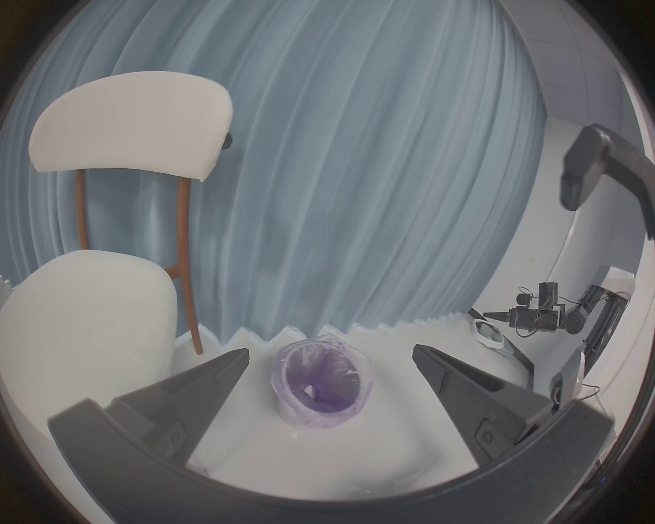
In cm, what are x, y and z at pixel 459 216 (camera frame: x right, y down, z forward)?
(68.3, -23.6, 76.9)

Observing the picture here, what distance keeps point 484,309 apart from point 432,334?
99.3cm

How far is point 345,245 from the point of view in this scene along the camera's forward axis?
585mm

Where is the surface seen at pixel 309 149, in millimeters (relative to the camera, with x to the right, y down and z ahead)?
(-43, -281, 394)

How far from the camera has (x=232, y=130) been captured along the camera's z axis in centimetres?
30.5

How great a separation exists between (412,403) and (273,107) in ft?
3.79

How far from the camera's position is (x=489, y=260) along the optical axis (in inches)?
47.56

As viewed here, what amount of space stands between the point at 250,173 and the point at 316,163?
0.527 ft

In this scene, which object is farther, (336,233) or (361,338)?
(361,338)

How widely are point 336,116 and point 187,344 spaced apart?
89.0 cm

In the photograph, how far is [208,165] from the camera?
0.669ft

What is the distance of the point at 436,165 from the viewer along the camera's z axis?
21.52 inches

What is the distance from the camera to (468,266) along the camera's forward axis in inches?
42.46

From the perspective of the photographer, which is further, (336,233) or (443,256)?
(443,256)

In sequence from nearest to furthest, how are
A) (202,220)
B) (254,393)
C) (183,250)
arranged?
(183,250) → (202,220) → (254,393)

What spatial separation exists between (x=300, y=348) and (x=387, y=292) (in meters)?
0.56

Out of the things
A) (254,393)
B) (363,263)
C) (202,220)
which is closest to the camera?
(202,220)

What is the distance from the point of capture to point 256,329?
626 millimetres

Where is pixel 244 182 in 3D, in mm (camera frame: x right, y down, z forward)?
(-188, -182, 357)

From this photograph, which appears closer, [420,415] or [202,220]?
[202,220]

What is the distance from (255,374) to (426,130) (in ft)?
3.62

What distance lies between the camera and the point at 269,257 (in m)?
0.52

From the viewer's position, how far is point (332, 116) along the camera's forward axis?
0.35 meters
